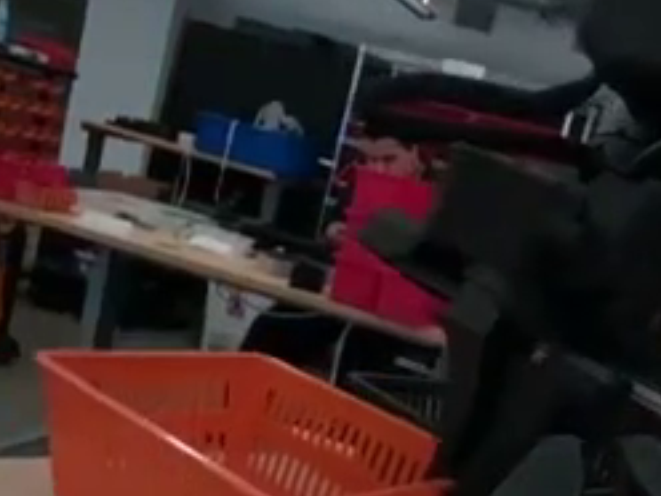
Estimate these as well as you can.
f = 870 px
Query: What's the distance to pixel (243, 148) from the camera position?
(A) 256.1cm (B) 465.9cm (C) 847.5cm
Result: (B) 465.9cm
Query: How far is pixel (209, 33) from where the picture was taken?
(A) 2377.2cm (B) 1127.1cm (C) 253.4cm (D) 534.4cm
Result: (D) 534.4cm
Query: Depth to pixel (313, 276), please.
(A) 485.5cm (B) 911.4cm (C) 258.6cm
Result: (C) 258.6cm
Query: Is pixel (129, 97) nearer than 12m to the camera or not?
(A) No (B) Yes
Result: (B) Yes
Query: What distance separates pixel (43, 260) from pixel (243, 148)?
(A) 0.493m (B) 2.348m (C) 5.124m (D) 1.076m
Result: (D) 1.076m
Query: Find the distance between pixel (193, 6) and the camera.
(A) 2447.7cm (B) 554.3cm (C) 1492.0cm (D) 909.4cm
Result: (B) 554.3cm
